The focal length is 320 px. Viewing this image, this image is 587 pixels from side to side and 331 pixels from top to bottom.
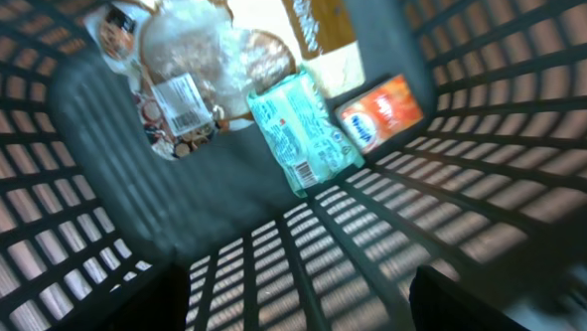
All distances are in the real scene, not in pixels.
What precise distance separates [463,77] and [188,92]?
0.855 ft

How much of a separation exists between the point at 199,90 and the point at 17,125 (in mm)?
146

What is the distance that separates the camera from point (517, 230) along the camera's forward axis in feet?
0.495

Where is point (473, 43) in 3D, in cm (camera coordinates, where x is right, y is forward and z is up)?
(15.6, 27.6, 10.6)

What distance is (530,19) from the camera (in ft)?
0.724

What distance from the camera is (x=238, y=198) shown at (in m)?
0.345

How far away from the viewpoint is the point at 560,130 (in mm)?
204

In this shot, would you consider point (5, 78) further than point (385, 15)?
No

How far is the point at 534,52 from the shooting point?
0.750 ft

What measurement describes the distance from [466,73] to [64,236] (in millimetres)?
370

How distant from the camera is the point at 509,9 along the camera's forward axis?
0.759 feet

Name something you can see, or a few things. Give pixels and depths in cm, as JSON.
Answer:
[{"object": "barcode label", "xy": [183, 105], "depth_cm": 30.1}, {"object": "basket", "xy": [514, 76], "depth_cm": 25.0}, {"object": "brown-and-white box", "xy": [321, 20], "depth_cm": 31.5}, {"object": "orange-red packet", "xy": [380, 115], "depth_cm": 32.8}, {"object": "teal packet", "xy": [306, 129], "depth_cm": 32.5}]

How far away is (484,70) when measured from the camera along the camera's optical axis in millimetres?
279

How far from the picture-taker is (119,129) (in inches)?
12.90

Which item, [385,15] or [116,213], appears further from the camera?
[385,15]

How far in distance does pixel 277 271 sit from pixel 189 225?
149 mm

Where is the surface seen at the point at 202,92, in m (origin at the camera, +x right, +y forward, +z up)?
(-0.086, 0.304, 0.068)

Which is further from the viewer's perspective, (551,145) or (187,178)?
(187,178)
